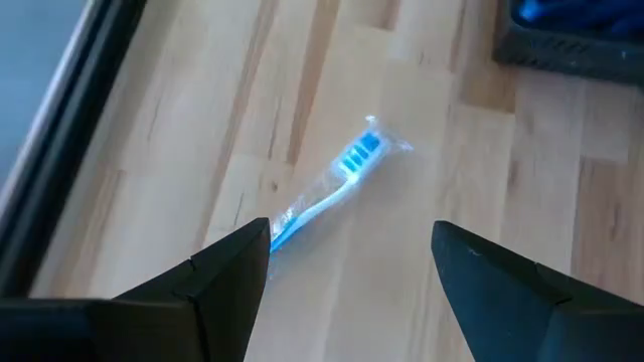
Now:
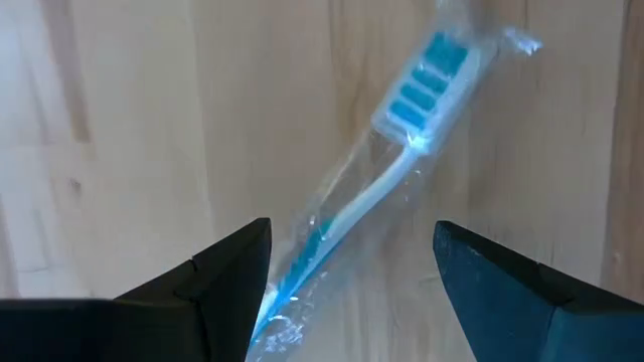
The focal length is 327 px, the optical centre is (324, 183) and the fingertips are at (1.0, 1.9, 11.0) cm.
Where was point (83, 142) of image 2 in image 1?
[290, 164]
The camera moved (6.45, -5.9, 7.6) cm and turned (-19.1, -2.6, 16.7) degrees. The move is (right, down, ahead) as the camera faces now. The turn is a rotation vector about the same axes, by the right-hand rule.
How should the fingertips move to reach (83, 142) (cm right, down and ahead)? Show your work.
Same point in image 1: (290, 164)
Lens distortion: small
Without the rotation = (290, 164) rotated by (19.1, 2.6, -16.7) degrees = (282, 60)
Parallax in x = 282 - 83 = 199 px
Pixels from centre = 282 - 324 = -42 px
Depth = (focal length · move right - pixels from centre · move ahead) / parallax = (327 · 6.45 - (-42) · 7.6) / 199 = (2109.15 - (-319.2)) / 199 = 2428.35 / 199 = 12.2 cm
Right of the camera = (x - centre x) · depth / focal length = (83 - 324) · 12.2 / 327 = -9.0 cm
Down from the camera = (y - centre y) · depth / focal length = (142 - 183) · 12.2 / 327 = -1.5 cm
Offset = (right, down, depth) - fingertips = (-9.0, -1.5, 12.2) - (1.0, 1.9, 11.0) = (-10.0, -3.4, 1.2) cm
Between the fingers? no
